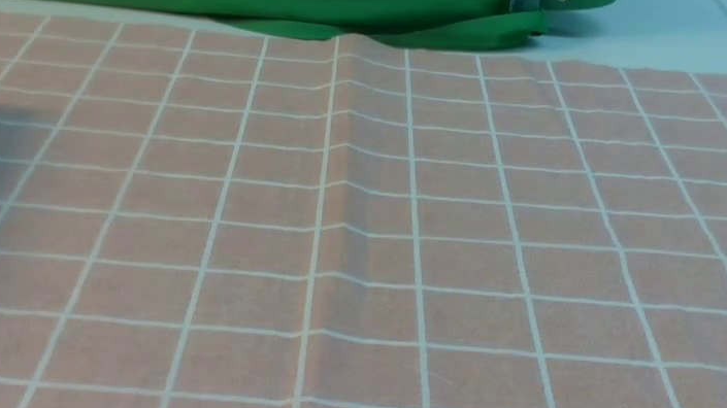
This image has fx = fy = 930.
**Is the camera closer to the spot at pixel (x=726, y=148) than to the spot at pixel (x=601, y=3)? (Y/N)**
Y.

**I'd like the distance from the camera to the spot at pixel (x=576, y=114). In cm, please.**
I'd estimate 56.8 cm.

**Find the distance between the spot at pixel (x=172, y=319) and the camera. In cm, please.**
Its depth is about 37.2 cm.

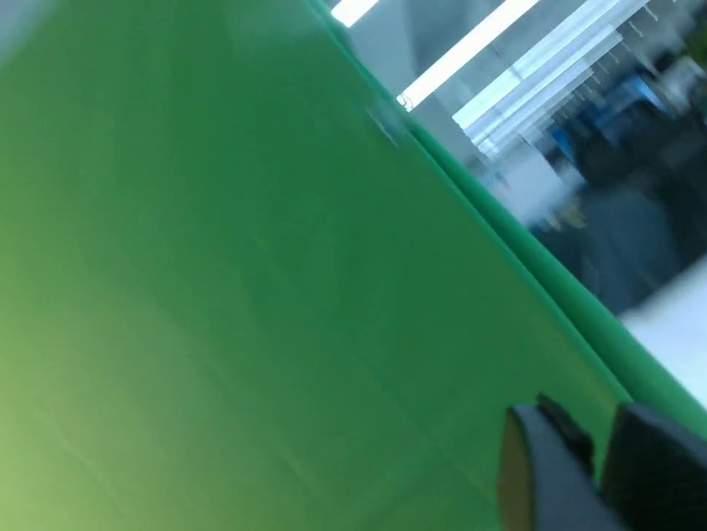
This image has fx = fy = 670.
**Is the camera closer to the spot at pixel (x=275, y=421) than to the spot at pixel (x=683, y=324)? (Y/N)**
Y.

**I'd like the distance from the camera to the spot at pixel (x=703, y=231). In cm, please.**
I'd estimate 179.4 cm.

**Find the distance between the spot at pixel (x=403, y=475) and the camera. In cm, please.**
Its depth is about 64.3 cm.

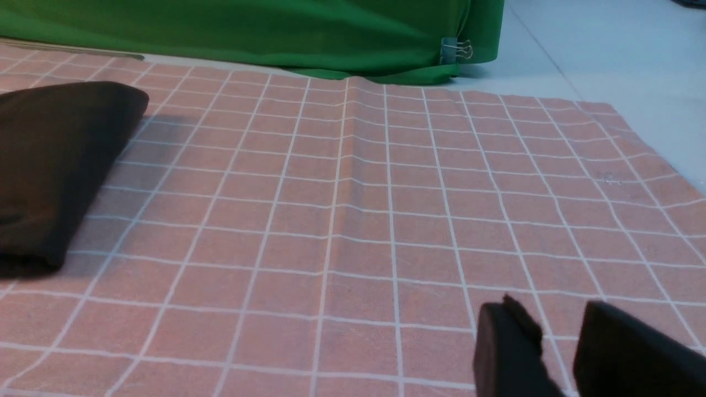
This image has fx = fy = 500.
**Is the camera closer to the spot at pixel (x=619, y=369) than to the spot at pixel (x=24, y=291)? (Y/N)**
Y.

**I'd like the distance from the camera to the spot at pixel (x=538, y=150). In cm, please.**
I'd estimate 51.0 cm.

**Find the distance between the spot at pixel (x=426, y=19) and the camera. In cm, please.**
Its depth is about 64.2 cm.

